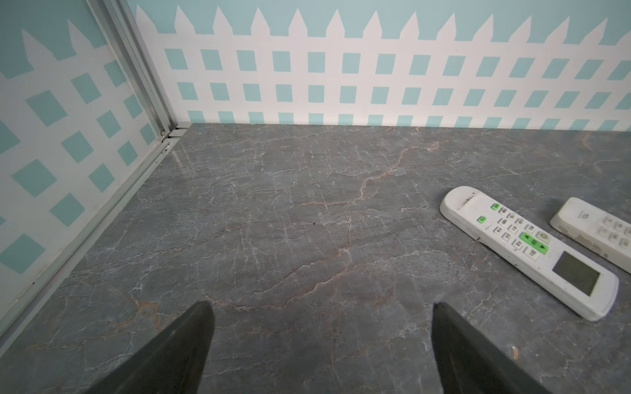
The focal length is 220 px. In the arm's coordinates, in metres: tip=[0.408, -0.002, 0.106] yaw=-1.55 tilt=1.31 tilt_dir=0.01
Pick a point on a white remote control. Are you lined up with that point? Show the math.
White remote control: pixel (577, 281)
Spot straight below the gripper: (314, 374)
Gap right in the image: about 0.228 m
Gap up in the image: about 0.055 m
Image right, in the arm's axes = (cos(yaw), sin(yaw)) = (cos(-1.55), sin(-1.55)) = (0.021, -1.000)
Image up, in the arm's axes = (-sin(yaw), cos(yaw)) = (1.000, 0.021)
Move = gap right * image right + gap up * image up = 0.228 * (0.021, -1.000) + 0.055 * (1.000, 0.021) = (0.060, -0.227) m
Target = tip + move = (0.408, -0.002) + (0.060, -0.227) = (0.468, -0.229) m
Distance to move = sqrt(0.060^2 + (-0.227)^2) = 0.235 m
Lined up (within 0.02 m)? 0.235 >= 0.02, so no
